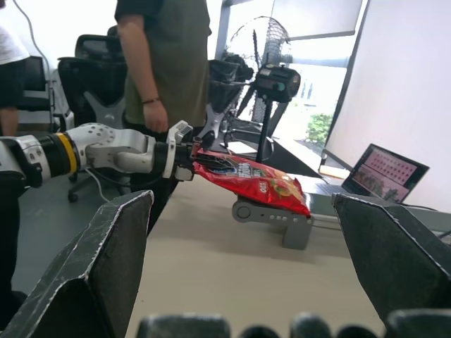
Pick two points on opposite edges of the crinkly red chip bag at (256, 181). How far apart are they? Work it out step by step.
Real span ≈ 18.3 cm
Endpoints: (196, 161), (303, 197)
Apparent span = sqrt((303 - 196)^2 + (197 - 161)^2) = 113 px
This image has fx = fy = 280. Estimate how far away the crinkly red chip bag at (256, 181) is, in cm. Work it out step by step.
Depth = focal length * real span / apparent span = 280 * 18.3 / 113 = 45.3 cm
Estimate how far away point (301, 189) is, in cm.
48.4
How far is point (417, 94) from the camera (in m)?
0.935
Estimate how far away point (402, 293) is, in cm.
6.7
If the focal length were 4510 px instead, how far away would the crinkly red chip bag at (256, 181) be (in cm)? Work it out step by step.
Depth = focal length * real span / apparent span = 4510 * 18.3 / 113 = 730.4 cm
